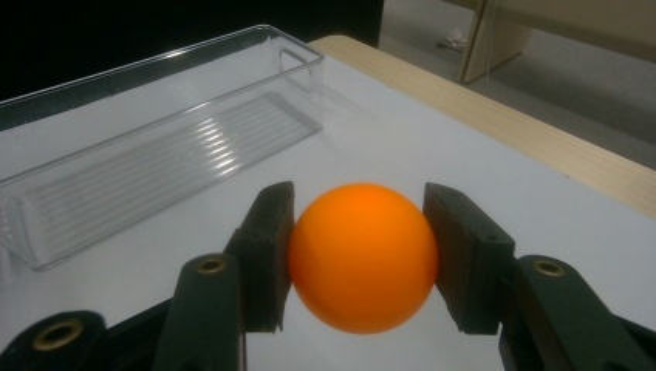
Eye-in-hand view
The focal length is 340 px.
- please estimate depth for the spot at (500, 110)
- 38.7 cm
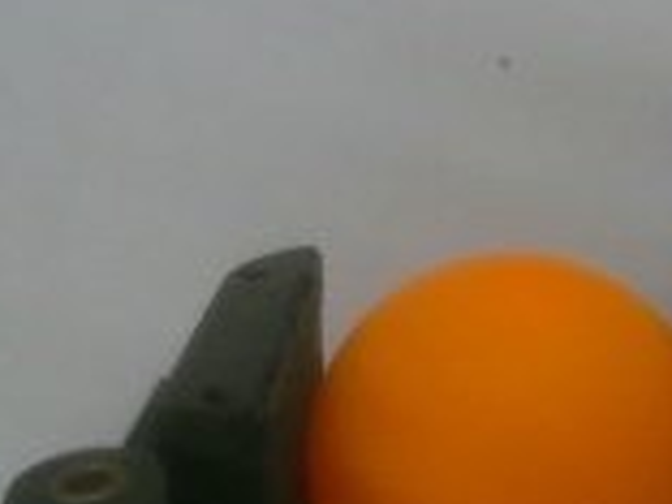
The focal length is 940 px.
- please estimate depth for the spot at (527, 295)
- 7.7 cm
